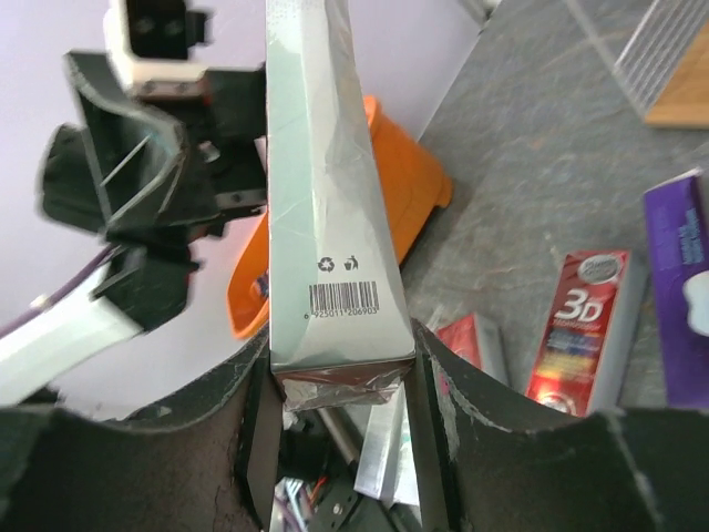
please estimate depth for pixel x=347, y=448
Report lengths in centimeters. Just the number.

57.1

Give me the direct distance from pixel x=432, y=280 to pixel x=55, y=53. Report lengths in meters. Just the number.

0.609

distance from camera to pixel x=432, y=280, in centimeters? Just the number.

58.7

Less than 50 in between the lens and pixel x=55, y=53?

yes

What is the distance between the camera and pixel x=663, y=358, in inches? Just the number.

11.8

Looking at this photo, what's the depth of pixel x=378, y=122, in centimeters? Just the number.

54.4

